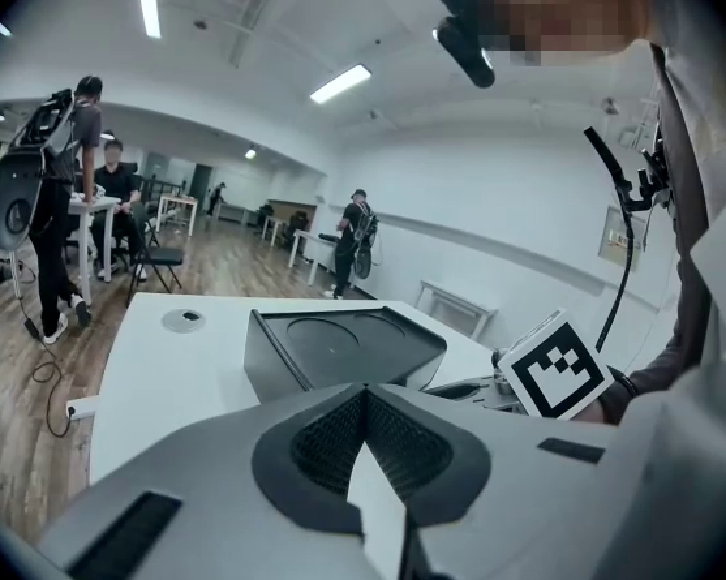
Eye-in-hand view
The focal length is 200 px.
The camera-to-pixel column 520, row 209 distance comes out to 177 cm.
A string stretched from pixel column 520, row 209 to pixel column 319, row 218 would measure 391 cm.
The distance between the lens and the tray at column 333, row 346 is 20 cm.
